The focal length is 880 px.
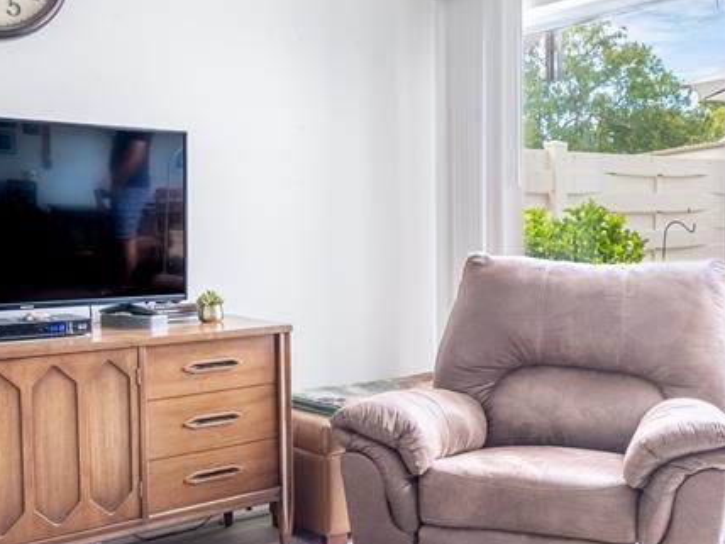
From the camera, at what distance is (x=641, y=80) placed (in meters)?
3.22

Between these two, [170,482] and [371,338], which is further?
[371,338]

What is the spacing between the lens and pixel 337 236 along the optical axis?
3718 millimetres

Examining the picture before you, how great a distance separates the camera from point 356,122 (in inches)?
148

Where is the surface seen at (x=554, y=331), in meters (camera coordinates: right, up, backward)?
(0.61, -0.19, -2.71)

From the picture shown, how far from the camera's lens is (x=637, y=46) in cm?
322

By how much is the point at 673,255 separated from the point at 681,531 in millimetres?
1317

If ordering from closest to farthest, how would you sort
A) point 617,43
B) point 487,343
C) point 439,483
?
1. point 439,483
2. point 487,343
3. point 617,43

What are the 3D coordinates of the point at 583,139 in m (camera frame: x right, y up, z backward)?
(0.89, 0.53, -3.46)

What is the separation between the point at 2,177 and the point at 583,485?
6.07ft

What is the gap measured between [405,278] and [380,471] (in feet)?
5.56

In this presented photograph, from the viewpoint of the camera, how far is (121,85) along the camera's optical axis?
10.4 ft

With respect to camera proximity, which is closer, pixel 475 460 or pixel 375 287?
pixel 475 460

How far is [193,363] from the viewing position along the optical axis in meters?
2.78

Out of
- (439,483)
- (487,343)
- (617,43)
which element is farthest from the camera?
(617,43)

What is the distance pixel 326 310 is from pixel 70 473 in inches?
52.7

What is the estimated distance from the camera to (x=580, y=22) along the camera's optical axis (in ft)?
11.4

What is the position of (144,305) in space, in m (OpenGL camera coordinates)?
(-0.70, -0.11, -3.04)

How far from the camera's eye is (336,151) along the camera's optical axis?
370 cm

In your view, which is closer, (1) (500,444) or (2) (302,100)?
(1) (500,444)

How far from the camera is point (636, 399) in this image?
2.53 metres

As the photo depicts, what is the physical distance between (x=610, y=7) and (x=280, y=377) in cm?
185

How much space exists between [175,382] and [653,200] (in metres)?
1.78
